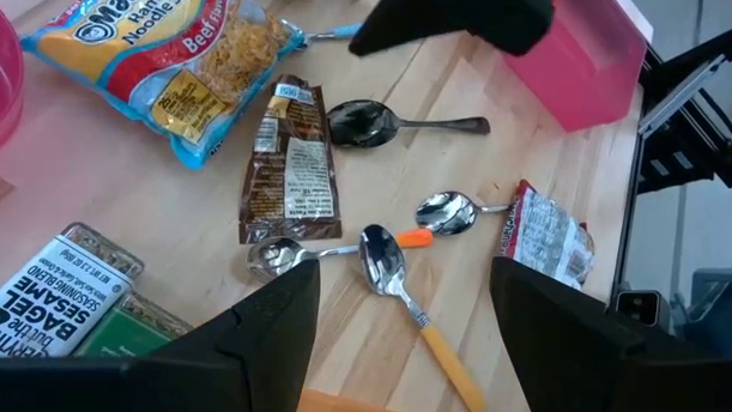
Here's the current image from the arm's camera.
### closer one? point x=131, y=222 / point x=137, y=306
point x=137, y=306

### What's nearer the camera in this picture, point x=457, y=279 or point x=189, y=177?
point x=189, y=177

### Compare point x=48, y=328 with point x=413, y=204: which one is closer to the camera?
point x=48, y=328

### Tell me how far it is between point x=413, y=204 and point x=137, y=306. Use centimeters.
roughly 23.2 centimeters

